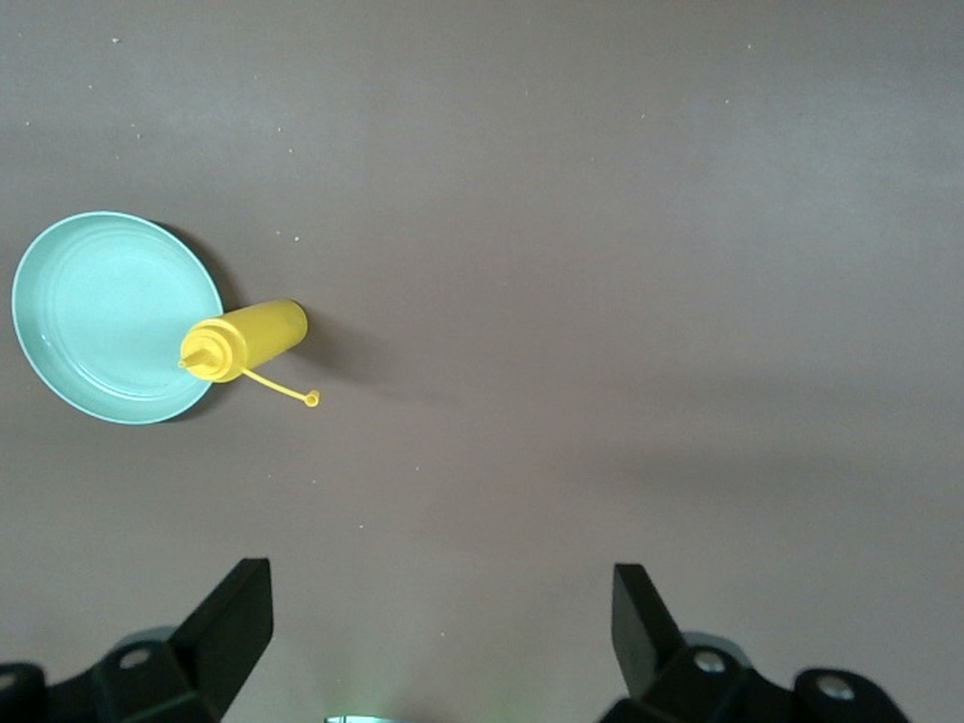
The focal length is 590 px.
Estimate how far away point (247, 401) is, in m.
0.575
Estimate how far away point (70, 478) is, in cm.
60.2
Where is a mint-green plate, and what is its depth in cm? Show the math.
Location: (112, 292)
Endpoints: (98, 416), (131, 215)
Size in pixels = √((131 − 98)² + (416 − 215)²) = 204 px
True size ≈ 19.7 cm
Distance = focal length × true size / size in pixels = 590 × 19.7 / 204 = 57.0 cm
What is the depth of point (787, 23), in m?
0.483
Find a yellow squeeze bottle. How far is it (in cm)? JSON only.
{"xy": [222, 347], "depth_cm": 41.0}
